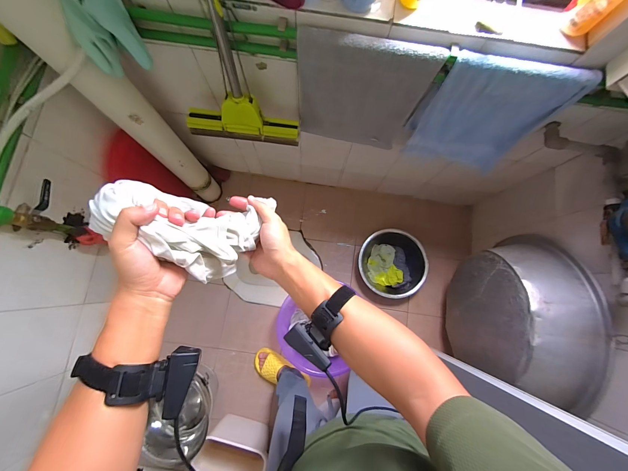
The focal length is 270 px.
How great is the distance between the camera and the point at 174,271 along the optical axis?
0.334m

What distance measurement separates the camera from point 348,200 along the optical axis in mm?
1415

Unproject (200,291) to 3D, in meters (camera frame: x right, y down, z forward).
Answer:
(-0.558, 0.276, 1.338)

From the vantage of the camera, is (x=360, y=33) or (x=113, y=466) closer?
(x=113, y=466)

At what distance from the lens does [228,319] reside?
1368mm

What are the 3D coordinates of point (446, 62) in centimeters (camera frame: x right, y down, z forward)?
(27.9, -36.4, 57.6)

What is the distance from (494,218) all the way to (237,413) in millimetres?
1471

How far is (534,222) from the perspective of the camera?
41.42 inches

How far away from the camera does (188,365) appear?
12.20 inches

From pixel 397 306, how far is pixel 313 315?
114.8cm

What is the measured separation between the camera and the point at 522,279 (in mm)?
870

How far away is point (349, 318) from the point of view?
0.345m

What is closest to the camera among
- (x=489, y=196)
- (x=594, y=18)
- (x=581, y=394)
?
(x=594, y=18)

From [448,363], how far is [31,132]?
128.9cm

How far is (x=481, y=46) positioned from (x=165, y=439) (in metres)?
1.485

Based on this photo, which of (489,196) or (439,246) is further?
(439,246)

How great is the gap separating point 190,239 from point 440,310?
1.348 m

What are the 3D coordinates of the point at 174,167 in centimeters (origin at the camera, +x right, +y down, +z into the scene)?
(-50.3, -24.5, 98.6)

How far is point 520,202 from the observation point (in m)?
1.114

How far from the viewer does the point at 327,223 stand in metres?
1.456

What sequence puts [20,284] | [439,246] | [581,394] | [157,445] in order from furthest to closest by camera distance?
[439,246], [157,445], [581,394], [20,284]

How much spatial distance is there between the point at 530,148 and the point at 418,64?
55.0cm

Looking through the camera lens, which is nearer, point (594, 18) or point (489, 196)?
point (594, 18)
